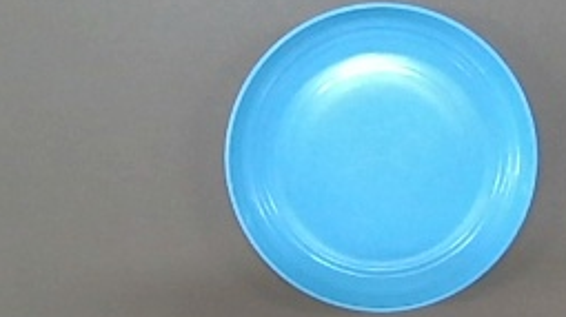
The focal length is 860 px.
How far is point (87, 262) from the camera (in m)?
0.579
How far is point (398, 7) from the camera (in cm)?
53.3
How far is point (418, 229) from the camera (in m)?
0.568
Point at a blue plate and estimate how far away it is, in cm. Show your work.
Position in the image: (380, 140)
Edge pixels: (271, 267), (490, 49)
Span in pixels = sqrt((490 - 271)^2 + (267 - 49)^2) = 309 px
Real span: about 19.6 cm
Distance = focal length * real span / span in pixels = 860 * 19.6 / 309 = 54.6 cm
